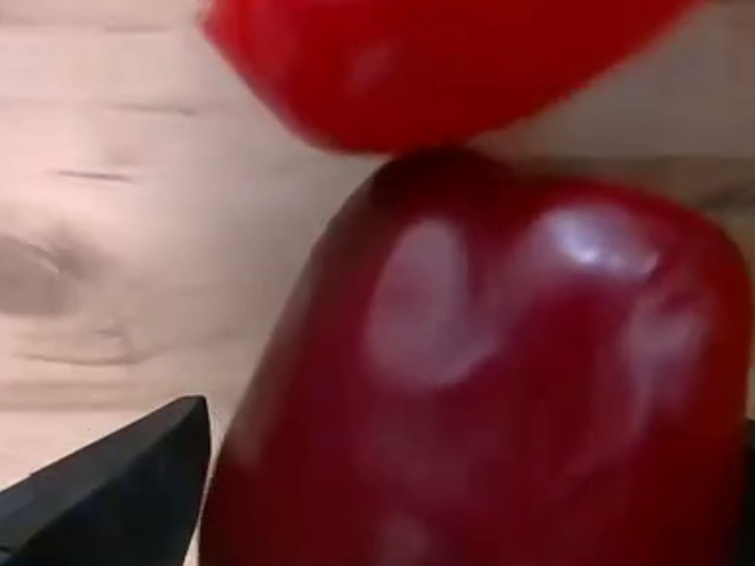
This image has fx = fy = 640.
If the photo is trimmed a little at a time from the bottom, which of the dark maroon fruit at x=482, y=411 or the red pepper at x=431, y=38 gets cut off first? the dark maroon fruit
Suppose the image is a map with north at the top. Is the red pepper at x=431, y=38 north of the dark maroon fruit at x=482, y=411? yes
